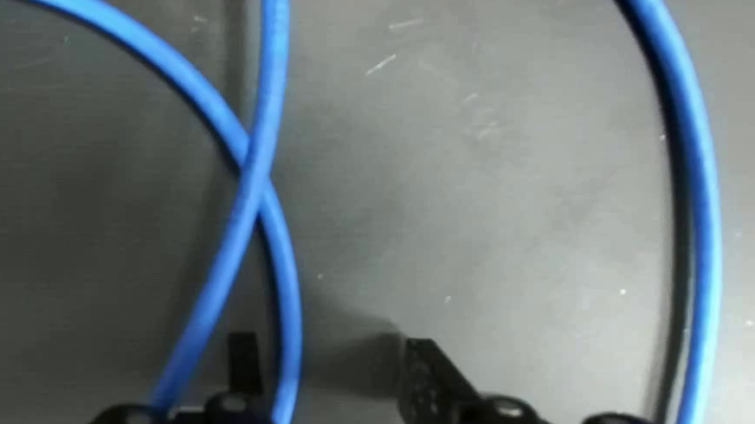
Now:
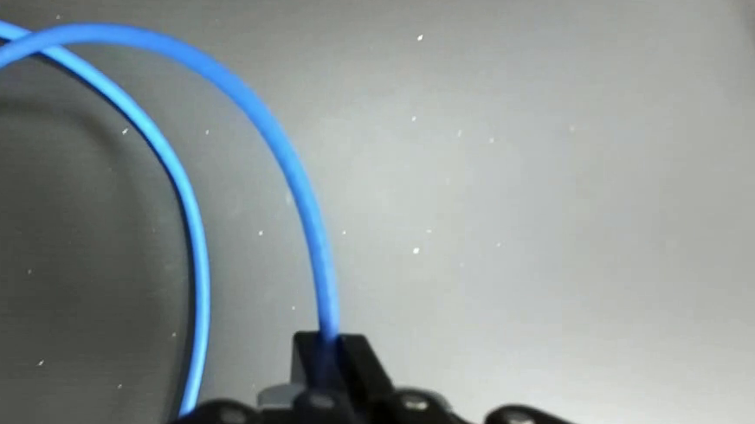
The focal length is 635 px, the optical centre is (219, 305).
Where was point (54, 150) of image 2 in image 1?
out of view
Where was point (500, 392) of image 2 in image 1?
out of view
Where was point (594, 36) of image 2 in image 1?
out of view
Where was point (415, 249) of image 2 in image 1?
out of view
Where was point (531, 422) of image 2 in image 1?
on the gripper
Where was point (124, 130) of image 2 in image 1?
out of view
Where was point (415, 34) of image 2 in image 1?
out of view
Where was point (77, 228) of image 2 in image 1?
out of view
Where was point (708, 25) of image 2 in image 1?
out of view
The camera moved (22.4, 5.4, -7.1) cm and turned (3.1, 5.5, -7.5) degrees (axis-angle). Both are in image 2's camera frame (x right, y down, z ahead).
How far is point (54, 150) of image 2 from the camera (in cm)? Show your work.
In image 1: out of view, so can't triangulate
Estimated depth ~ 25.9 cm
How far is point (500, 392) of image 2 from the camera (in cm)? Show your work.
In image 1: out of view, so can't triangulate
Estimated depth ~ 29.6 cm
